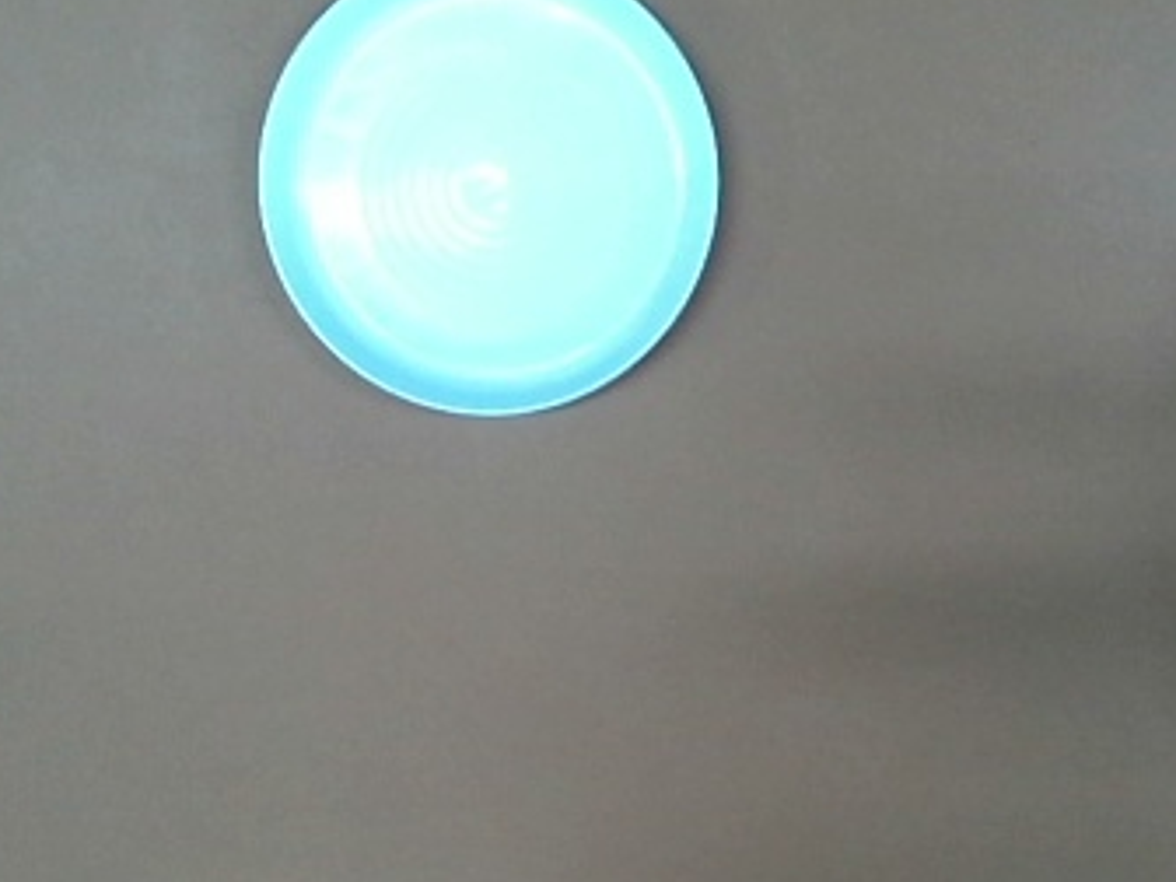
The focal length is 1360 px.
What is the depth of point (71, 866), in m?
0.612
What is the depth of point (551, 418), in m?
0.577
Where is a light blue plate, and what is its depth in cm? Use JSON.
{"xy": [491, 169], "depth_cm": 55.8}
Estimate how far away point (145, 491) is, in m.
0.586
